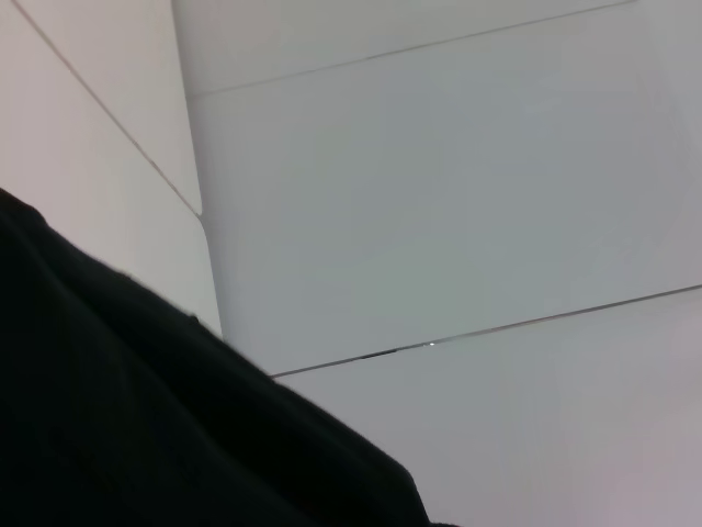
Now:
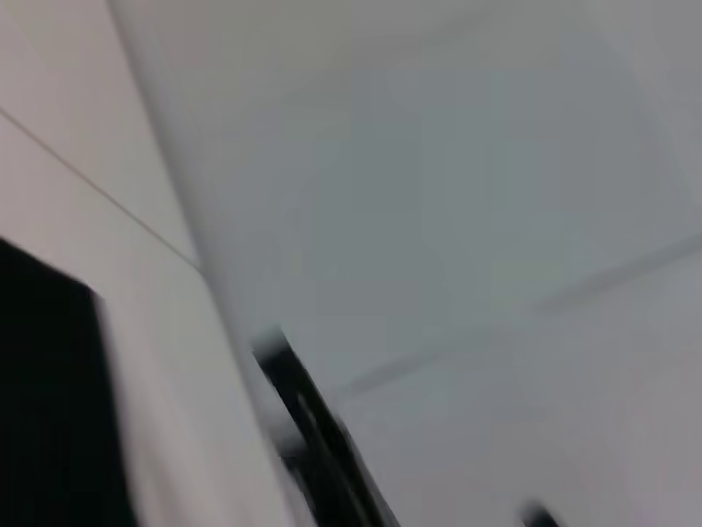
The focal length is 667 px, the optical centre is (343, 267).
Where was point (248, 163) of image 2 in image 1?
[259, 102]
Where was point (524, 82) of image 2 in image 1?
[562, 69]
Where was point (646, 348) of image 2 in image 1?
[635, 365]
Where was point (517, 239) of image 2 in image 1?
[524, 232]
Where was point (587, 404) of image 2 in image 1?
[564, 412]
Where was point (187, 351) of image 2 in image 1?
[162, 287]
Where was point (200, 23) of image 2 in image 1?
out of view
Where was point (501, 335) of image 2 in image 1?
[490, 327]
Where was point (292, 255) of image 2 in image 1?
[289, 207]
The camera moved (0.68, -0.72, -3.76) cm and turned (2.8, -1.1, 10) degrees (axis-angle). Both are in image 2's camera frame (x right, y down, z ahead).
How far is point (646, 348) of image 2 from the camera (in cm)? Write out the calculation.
In image 1: (635, 365)
Lens distortion: small
Without the rotation = (635, 365) rotated by (-2.8, 1.1, -10) degrees = (668, 345)
Disparity in x = 668 − 646 = 22 px
Pixels from centre = 668 − 343 = 325 px
Depth = (focal length × move right − pixels from centre × move ahead) ÷ disparity = (667 × 0.68 − 325 × (-3.76)) ÷ 22 = (453.56 − (-1222)) ÷ 22 = 1675.56 ÷ 22 = 76.2 cm
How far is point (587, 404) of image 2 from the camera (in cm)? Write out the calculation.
In image 1: (564, 412)
Lens distortion: small
Without the rotation = (564, 412) rotated by (-2.8, 1.1, -10) degrees = (606, 405)
Disparity in x = 606 − 587 = 19 px
Pixels from centre = 606 − 343 = 263 px
Depth = (focal length × move right − pixels from centre × move ahead) ÷ disparity = (667 × 0.68 − 263 × (-3.76)) ÷ 19 = (453.56 − (-988.88)) ÷ 19 = 1442.44 ÷ 19 = 75.9 cm
